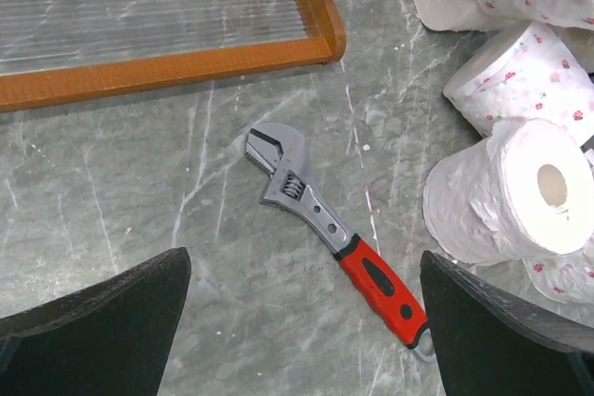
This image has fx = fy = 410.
Tapping the white roll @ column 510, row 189 on its right edge sends it which way, away from the centre or toward the centre of the image?
A. away from the centre
B. toward the centre
B
If the camera were level and pointing due south, would the white roll be toward the east or west?
A. west
B. east
A
